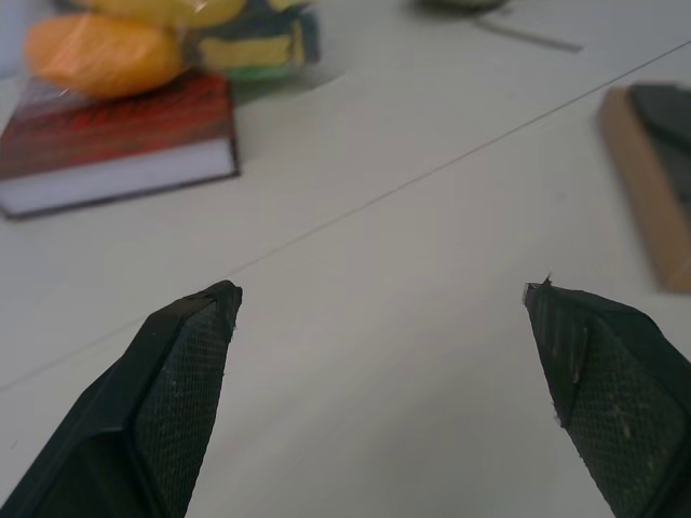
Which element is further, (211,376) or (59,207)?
(59,207)

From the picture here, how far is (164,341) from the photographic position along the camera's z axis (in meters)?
0.069

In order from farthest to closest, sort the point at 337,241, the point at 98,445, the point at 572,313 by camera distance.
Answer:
the point at 337,241, the point at 572,313, the point at 98,445

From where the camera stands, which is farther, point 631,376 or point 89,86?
point 89,86

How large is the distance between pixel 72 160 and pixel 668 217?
34.8 cm

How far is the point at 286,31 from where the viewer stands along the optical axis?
319 mm

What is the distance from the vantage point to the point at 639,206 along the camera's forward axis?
248 mm

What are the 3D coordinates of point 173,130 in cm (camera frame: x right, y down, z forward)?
(-11.5, -8.8, 28.4)

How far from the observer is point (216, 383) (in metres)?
0.088

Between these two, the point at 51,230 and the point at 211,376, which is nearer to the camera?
the point at 211,376

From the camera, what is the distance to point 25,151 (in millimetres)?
272

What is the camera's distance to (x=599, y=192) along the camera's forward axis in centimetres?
27.0

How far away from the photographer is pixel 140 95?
1.019 feet

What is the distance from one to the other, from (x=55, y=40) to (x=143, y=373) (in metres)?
0.301

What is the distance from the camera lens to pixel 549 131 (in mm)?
311

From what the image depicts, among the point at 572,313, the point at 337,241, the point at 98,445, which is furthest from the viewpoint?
the point at 337,241

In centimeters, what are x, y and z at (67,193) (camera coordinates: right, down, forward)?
(-17.8, -4.3, 27.0)

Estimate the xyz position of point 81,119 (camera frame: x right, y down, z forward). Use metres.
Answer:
(-0.184, -0.099, 0.294)

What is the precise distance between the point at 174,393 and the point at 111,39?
29.1cm

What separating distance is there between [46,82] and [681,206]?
15.51 inches

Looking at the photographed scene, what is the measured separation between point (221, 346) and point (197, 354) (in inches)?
0.61

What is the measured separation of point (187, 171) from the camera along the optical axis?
284mm

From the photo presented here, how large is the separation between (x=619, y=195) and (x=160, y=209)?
11.65 inches
